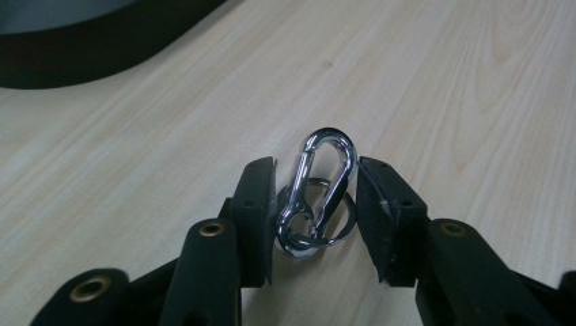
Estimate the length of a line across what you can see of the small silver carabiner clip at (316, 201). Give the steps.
Physical size: about 4.2 cm
Endpoints: (315, 252), (318, 131)
Size in pixels = sqrt((318 - 315)^2 + (252 - 131)^2) = 121 px
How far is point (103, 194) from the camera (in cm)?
12.0
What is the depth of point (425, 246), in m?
0.070
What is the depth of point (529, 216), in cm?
12.7
